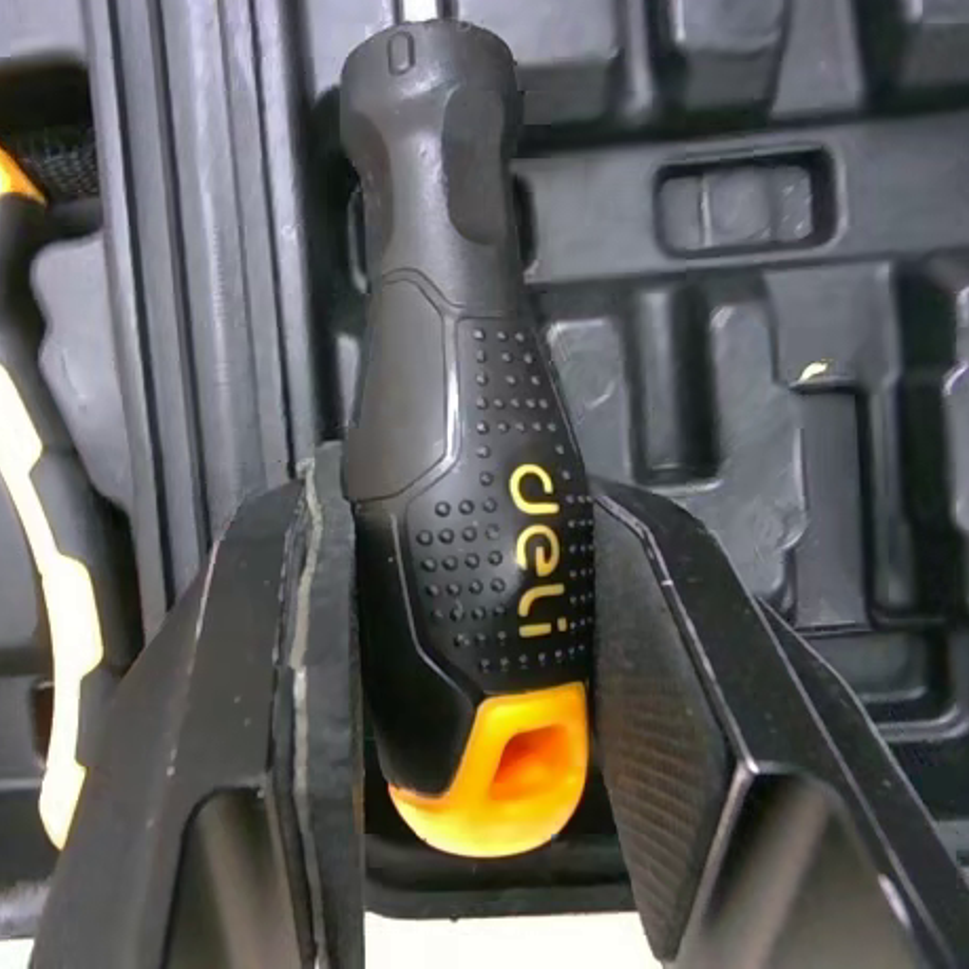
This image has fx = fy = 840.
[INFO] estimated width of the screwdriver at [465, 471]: 24 millimetres
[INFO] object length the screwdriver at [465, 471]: 91 millimetres
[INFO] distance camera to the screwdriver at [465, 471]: 81 millimetres
